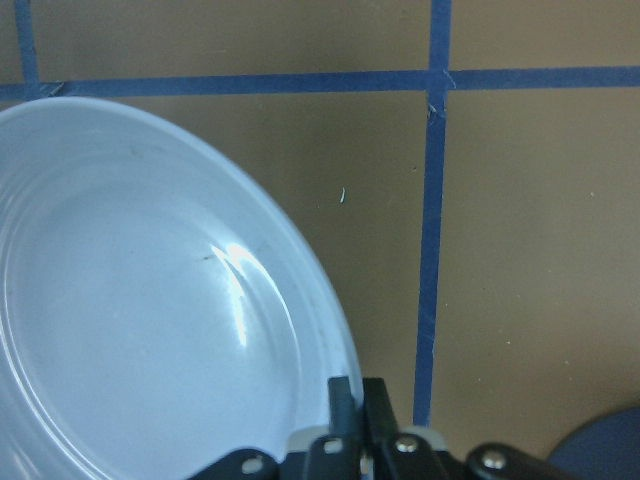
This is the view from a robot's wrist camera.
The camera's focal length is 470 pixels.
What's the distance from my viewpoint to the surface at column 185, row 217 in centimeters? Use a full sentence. The surface at column 185, row 217 sits 17.9 centimetres from the camera.
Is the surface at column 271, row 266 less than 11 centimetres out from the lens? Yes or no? No
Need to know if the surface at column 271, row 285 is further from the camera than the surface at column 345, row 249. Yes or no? No
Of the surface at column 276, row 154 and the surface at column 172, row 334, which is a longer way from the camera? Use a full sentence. Between the surface at column 276, row 154 and the surface at column 172, row 334, the object deeper in the scene is the surface at column 276, row 154.
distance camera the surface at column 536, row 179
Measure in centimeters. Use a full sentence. The surface at column 536, row 179 lies at roughly 24.2 centimetres from the camera.
